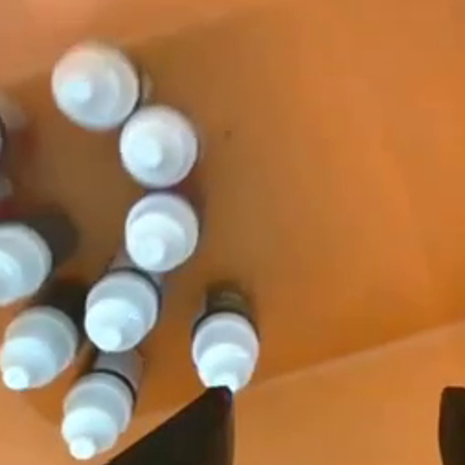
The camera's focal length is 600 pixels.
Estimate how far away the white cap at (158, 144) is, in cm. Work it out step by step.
Actual span ≈ 1.8 cm
Opposite edges: (158, 105), (158, 186)
Span in pixels = 186 - 105 = 81 px
Distance from the camera = focal length × actual span / span in pixels = 600 × 1.8 / 81 = 13.3 cm
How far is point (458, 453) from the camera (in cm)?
9.7
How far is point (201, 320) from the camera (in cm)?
17.0
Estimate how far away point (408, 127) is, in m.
0.173
